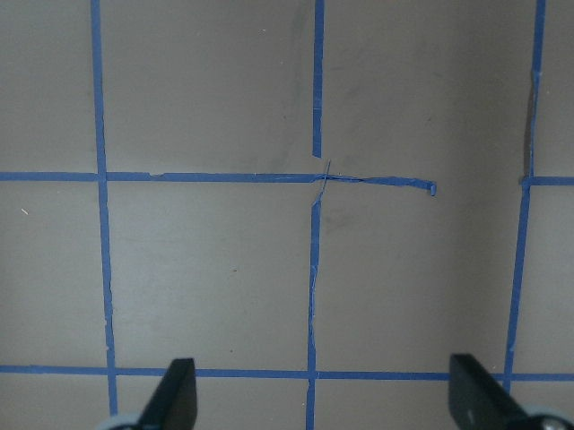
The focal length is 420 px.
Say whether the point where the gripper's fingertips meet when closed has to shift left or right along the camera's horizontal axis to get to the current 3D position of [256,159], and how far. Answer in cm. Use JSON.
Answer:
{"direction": "left", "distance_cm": 4.8}

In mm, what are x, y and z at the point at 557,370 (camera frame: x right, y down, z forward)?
(321, 184, 493)

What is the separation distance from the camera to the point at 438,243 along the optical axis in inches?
18.64

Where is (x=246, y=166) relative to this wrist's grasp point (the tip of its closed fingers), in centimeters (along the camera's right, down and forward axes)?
(-5.9, -11.4, 30.4)

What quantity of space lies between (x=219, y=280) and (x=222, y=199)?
95 mm

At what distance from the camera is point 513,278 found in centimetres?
47.8

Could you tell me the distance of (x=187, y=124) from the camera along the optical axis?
45.9cm

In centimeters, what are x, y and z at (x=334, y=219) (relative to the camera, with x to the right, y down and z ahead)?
(5.2, 0.4, 47.2)

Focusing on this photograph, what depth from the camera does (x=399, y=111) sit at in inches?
17.85

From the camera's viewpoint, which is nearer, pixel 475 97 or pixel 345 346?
pixel 475 97

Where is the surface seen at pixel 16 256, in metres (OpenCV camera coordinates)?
(-0.316, 0.047, 0.483)

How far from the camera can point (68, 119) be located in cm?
46.0

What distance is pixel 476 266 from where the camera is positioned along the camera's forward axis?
0.477m

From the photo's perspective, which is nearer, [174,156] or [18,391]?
[174,156]

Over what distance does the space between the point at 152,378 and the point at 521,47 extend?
22.12 inches

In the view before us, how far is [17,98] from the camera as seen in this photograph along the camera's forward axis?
457 mm

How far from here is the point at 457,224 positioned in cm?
47.0

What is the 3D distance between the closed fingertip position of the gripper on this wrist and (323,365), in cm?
35.8

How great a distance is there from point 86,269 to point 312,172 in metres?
0.285

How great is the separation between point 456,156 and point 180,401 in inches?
16.42

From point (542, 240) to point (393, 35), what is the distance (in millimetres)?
284

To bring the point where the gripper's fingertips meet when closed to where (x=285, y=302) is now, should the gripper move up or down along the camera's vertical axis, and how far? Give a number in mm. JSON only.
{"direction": "down", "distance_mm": 42}

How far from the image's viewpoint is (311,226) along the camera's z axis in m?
0.473

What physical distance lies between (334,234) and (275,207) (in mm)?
73
